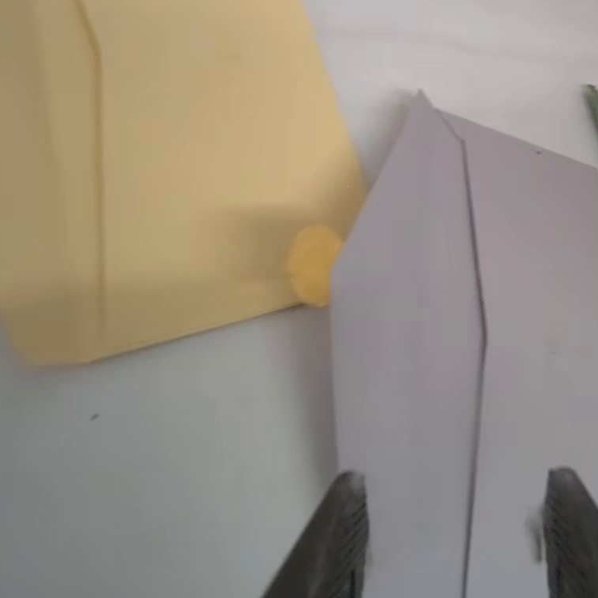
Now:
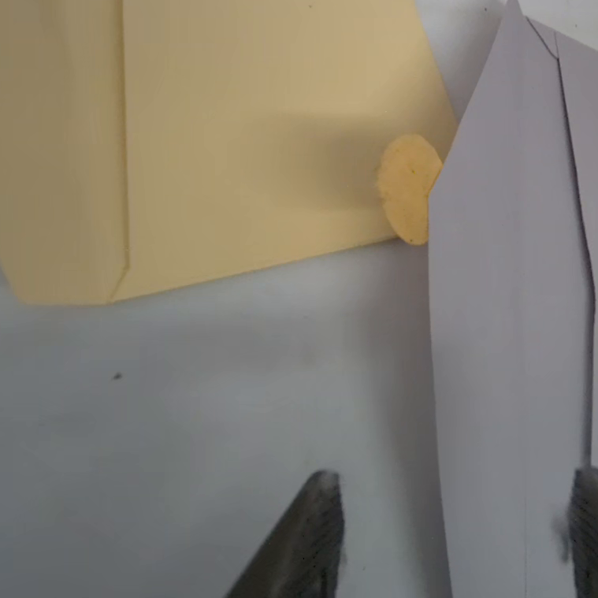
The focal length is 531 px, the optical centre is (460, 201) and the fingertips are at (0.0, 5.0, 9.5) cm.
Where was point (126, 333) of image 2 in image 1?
[105, 386]
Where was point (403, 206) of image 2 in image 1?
[307, 279]
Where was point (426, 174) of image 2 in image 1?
[327, 254]
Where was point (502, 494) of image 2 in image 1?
[399, 504]
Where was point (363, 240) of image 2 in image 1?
[283, 305]
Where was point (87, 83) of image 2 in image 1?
[72, 193]
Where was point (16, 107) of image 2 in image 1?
[21, 217]
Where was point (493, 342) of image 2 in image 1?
[394, 382]
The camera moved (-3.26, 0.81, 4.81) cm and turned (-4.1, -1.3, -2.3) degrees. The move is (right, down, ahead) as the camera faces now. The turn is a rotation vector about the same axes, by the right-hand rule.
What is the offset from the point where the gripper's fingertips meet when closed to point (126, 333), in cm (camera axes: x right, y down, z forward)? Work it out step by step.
Match in image 1: (105, 386)
Lens distortion: small
Without the rotation = (105, 386) rotated by (4.1, 1.3, 2.3) degrees = (123, 329)
Parallax in y = 329 − 333 = -4 px, too small to triangulate
Depth by eye ≈ 12.1 cm
Right of the camera ≈ -7.6 cm
Down from the camera ≈ 2.8 cm
From the fingertips = (right, down, depth) − fingertips = (-7.6, 2.8, 12.1) − (0.0, 5.0, 9.5) = (-7.6, -2.2, 2.6) cm
Between the fingers? no
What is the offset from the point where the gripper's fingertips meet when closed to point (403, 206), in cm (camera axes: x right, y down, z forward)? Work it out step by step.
Match in image 1: (307, 279)
Lens distortion: small
Without the rotation = (307, 279) rotated by (4.1, 1.3, 2.3) degrees = (319, 234)
Parallax in x = 319 − 403 = -84 px
Pixels from centre = 319 − 460 = -141 px
Depth = (focal length × move right − pixels from centre × move ahead) ÷ parallax = (531 × (-3.26) − (-141) × 4.81) ÷ (-84) = (-1731.06 − (-678.21)) ÷ (-84) = -1052.85 ÷ (-84) = 12.5 cm
Right of the camera = (x − centre x) × depth ÷ focal length = (403 − 460) × 12.5 ÷ 531 = -1.3 cm
Down from the camera = (y − centre y) × depth ÷ focal length = (206 − 201) × 12.5 ÷ 531 = 0.1 cm
From the fingertips = (right, down, depth) − fingertips = (-1.3, 0.1, 12.5) − (0.0, 5.0, 9.5) = (-1.3, -4.9, 3.0) cm
Between the fingers? no
